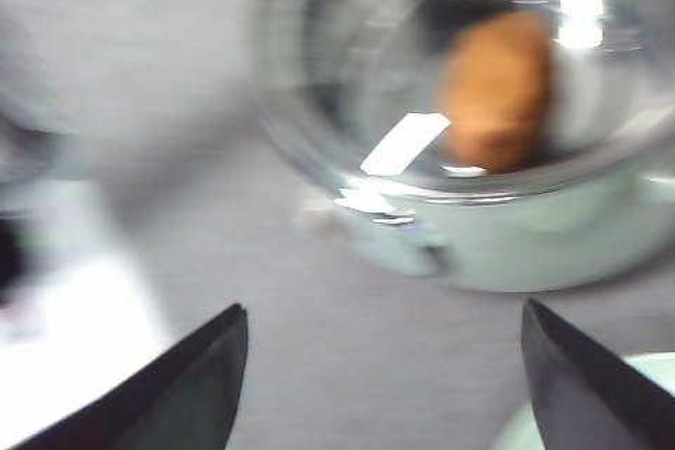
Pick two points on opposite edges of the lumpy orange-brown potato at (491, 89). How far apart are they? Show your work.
Physical span: about 5.4 cm
Edges: (445, 83), (548, 98)
Span in pixels = sqrt((548 - 445)^2 + (98 - 83)^2) = 104 px
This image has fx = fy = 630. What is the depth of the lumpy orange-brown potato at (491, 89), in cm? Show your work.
Distance from the camera = focal length * physical span / span in pixels = 630 * 5.4 / 104 = 32.7 cm
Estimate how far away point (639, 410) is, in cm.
8.4
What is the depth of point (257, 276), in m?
0.425
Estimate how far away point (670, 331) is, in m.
0.336
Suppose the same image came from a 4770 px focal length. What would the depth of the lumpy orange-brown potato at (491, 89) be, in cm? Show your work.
Distance from the camera = focal length * physical span / span in pixels = 4770 * 5.4 / 104 = 247.7 cm
